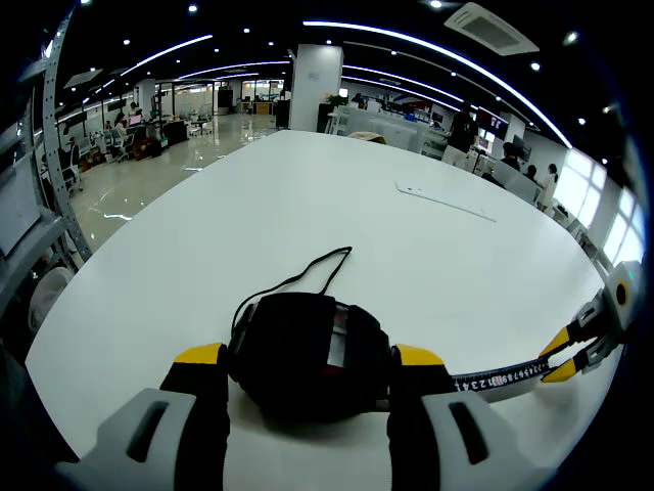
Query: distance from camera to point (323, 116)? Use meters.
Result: 4.08 meters.
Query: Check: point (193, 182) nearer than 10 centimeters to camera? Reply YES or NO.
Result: NO.
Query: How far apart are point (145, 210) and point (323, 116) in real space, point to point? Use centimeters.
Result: 478 centimeters.
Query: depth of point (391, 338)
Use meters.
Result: 0.17 meters.
